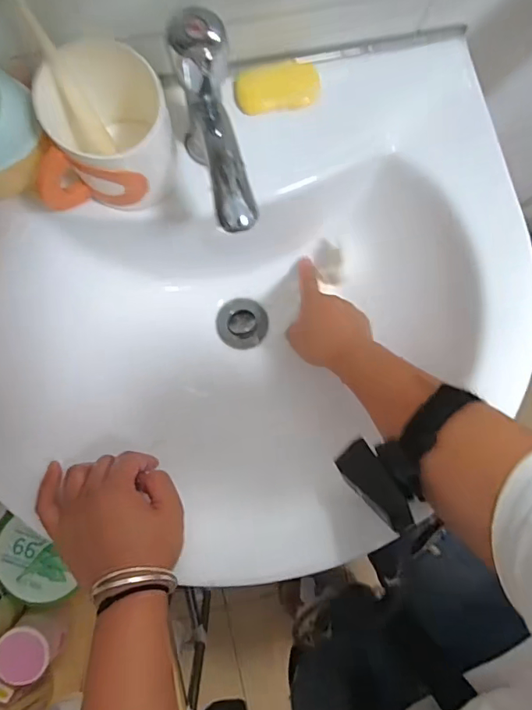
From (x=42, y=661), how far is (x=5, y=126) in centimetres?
45.6

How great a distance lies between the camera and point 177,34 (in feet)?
0.98

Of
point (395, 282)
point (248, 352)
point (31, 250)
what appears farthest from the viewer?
point (248, 352)

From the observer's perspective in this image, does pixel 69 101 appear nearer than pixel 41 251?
Yes

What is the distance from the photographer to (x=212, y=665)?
1063 mm

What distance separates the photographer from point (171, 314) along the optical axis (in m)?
0.53

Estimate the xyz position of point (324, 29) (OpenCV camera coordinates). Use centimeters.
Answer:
(5.0, -28.3, 41.6)

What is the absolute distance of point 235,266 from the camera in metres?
0.54

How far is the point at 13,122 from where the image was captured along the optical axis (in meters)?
0.33

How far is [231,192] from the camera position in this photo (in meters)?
0.32

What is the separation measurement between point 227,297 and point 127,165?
0.22m

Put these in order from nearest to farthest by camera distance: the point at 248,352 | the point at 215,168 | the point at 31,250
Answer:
the point at 215,168 < the point at 31,250 < the point at 248,352

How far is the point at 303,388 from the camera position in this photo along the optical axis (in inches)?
18.35

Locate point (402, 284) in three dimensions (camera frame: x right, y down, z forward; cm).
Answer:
(14.0, -7.2, 49.1)

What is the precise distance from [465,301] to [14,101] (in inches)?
15.59

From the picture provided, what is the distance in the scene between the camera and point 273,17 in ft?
1.28

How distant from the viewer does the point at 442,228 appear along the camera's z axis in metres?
0.45

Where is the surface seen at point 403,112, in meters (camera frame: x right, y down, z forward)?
(0.125, -0.220, 0.435)

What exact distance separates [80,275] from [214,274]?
0.468 feet

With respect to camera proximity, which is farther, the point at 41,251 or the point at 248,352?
the point at 248,352

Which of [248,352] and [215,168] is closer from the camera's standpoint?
[215,168]

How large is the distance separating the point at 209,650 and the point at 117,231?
993 millimetres

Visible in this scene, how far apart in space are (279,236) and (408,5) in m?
0.23
